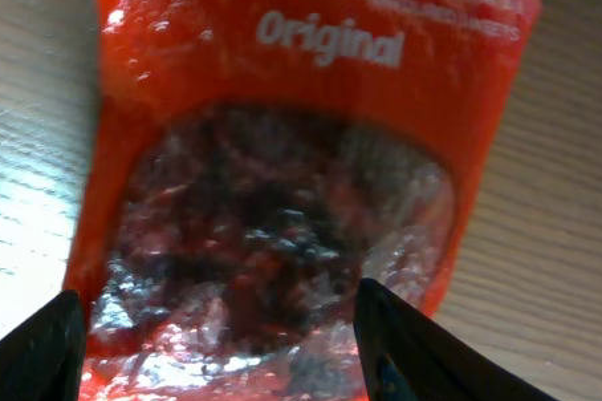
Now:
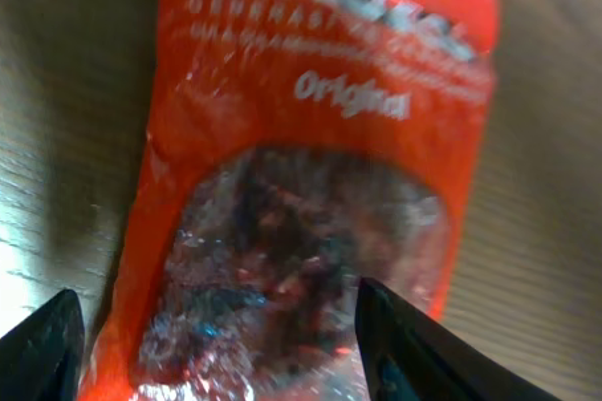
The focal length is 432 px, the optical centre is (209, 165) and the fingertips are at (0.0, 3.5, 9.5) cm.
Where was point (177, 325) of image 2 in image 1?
[133, 296]
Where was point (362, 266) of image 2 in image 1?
[340, 244]
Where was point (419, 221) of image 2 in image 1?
[413, 192]
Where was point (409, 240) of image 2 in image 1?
[398, 215]
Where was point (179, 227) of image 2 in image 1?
[126, 197]
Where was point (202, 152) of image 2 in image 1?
[148, 112]
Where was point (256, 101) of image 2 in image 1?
[210, 50]
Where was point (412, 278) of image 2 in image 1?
[403, 257]
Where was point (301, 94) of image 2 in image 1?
[265, 40]
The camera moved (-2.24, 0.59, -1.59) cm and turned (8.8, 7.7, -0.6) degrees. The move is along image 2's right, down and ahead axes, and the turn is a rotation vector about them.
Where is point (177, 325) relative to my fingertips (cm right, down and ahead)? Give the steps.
Same point in image 1: (133, 296)
Lens distortion: small
With the camera's turn undone = (133, 296) rotated by (-8.8, -7.7, 0.6) degrees = (62, 378)
Disparity in x = 62 − 177 = -115 px
Pixels from centre = 62 − 209 = -147 px
Depth = (focal length × move right − pixels from centre × move ahead) / disparity = (432 × (-2.24) − (-147) × (-1.59)) / (-115) = (-967.68 − 233.73) / (-115) = -1201.41 / (-115) = 10.4 cm
Right of the camera = (x − centre x) × depth / focal length = (177 − 209) × 10.4 / 432 = -0.8 cm
Down from the camera = (y − centre y) × depth / focal length = (325 − 165) × 10.4 / 432 = 3.9 cm
Offset = (right, down, depth) − fingertips = (-0.8, 3.9, 10.4) − (0.0, 3.5, 9.5) = (-0.8, 0.4, 0.9) cm
If I closed now, would that point be between the fingertips? maybe
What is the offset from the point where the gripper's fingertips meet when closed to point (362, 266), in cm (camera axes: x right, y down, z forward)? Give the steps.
Same point in image 1: (340, 244)
Lens distortion: small
With the camera's turn undone = (340, 244) rotated by (-8.8, -7.7, 0.6) degrees = (281, 313)
Disparity in x = 281 − 362 = -81 px
Pixels from centre = 281 − 209 = 72 px
Depth = (focal length × move right − pixels from centre × move ahead) / disparity = (432 × (-2.24) − 72 × (-1.59)) / (-81) = (-967.68 − (-114.48)) / (-81) = -853.2 / (-81) = 10.5 cm
Right of the camera = (x − centre x) × depth / focal length = (362 − 209) × 10.5 / 432 = 3.7 cm
Down from the camera = (y − centre y) × depth / focal length = (266 − 165) × 10.5 / 432 = 2.5 cm
Offset = (right, down, depth) − fingertips = (3.7, 2.5, 10.5) − (0.0, 3.5, 9.5) = (3.7, -1.0, 1.0) cm
If I closed now, would that point be between the fingertips? maybe
